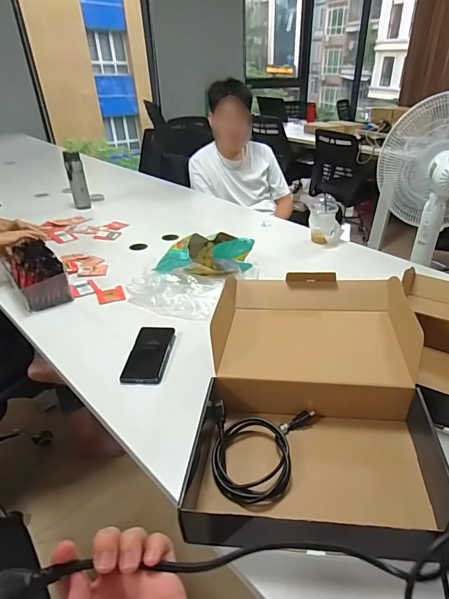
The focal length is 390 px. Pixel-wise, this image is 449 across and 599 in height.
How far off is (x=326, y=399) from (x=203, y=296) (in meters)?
0.432

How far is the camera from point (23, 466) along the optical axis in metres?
1.492

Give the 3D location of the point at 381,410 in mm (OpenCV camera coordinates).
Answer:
(267, 188, 615)

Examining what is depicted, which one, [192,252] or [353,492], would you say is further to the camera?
[192,252]

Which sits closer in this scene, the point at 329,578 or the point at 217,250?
the point at 329,578

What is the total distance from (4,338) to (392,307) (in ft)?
3.601

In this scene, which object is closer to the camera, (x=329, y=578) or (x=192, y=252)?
(x=329, y=578)

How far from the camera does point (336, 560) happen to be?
0.429 m

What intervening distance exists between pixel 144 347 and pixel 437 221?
43.25 inches

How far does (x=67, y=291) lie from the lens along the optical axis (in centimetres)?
101.8

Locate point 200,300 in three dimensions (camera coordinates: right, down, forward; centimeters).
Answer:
(-5.3, 0.7, 95.1)

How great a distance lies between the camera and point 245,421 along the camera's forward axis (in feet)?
2.004

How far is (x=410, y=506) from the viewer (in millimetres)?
481

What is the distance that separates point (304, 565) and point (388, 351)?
37.9cm

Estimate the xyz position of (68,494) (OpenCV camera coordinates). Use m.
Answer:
(-0.519, 0.662, 1.314)

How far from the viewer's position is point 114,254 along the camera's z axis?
4.154ft

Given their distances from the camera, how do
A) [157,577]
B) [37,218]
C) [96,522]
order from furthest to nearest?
1. [37,218]
2. [96,522]
3. [157,577]

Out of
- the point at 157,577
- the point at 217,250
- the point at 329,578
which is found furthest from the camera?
the point at 217,250

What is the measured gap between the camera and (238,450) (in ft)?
2.021

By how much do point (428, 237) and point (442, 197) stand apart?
142 millimetres

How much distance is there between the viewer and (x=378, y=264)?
3.870 feet

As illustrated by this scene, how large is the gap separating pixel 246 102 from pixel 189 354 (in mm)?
1372

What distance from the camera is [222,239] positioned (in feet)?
3.687
